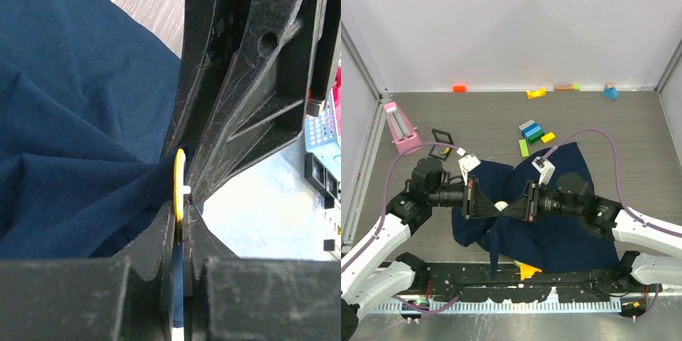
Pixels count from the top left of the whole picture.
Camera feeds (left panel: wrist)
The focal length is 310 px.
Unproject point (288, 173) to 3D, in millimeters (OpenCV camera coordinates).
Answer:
(265, 6, 675)

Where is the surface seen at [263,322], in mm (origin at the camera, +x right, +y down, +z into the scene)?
(9, 15, 29)

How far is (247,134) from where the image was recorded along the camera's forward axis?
15.9 cm

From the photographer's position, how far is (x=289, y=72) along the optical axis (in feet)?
0.498

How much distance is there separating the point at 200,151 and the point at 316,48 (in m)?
0.082

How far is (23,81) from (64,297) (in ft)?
1.008

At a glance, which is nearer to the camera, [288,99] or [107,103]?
[288,99]

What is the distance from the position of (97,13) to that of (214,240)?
39.8 centimetres

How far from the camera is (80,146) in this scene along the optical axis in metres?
0.289

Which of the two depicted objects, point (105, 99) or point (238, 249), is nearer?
point (105, 99)

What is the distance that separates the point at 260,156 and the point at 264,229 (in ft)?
1.380

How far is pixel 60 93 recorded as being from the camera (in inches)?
13.28

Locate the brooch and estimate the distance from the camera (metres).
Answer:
[180, 188], 0.129 metres

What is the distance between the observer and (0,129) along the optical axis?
0.284 metres

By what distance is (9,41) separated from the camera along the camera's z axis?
313mm

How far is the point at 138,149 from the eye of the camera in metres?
0.394

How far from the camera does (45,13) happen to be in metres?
0.346
